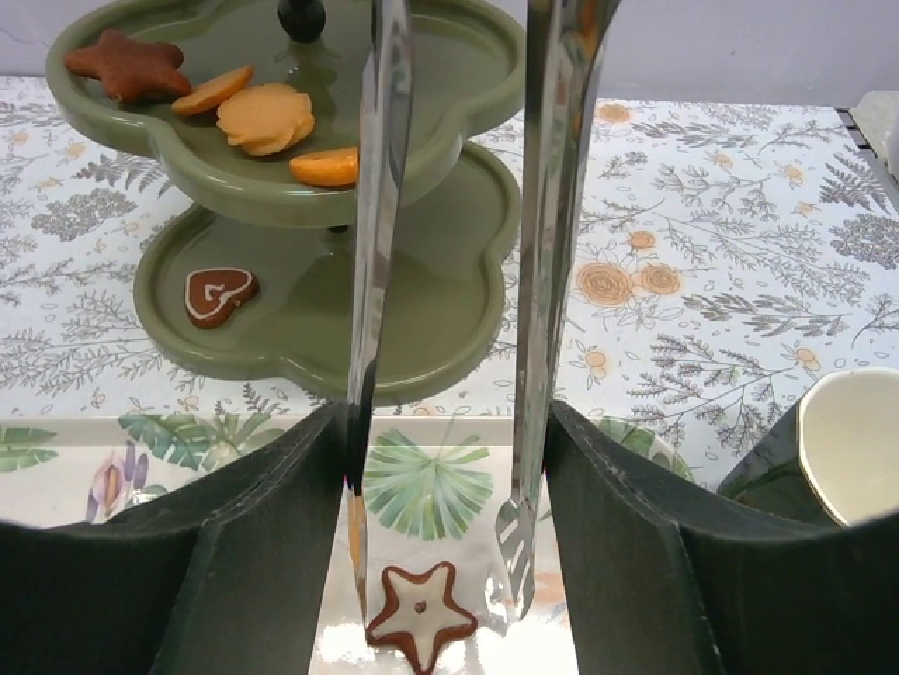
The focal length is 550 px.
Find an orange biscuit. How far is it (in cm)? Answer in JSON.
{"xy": [214, 92], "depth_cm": 24.8}
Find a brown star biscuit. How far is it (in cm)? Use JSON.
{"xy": [135, 71], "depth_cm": 25.2}
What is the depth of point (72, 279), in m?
0.386
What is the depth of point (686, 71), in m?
0.513
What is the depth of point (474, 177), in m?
0.440
